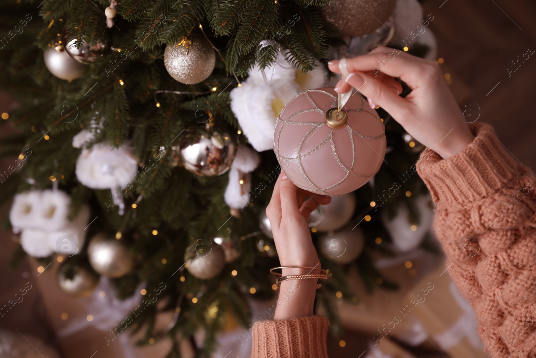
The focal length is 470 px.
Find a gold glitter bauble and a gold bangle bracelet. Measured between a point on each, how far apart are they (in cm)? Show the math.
Gold glitter bauble: at (190, 59), depth ≈ 51.3 cm
Gold bangle bracelet: at (283, 267), depth ≈ 50.6 cm
Difference across the image ≈ 24.8 cm
Depth difference = 51.3 − 50.6 = 0.7 cm
Total distance = √(difference across the image² + depth difference²) = √(24.8² + 0.7²) = 24.8 cm
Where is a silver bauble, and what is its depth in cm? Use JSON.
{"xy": [207, 152], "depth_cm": 57.0}
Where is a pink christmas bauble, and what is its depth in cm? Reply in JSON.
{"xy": [329, 142], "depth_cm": 42.1}
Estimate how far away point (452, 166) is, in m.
0.41
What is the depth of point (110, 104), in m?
0.57
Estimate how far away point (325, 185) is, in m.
0.43
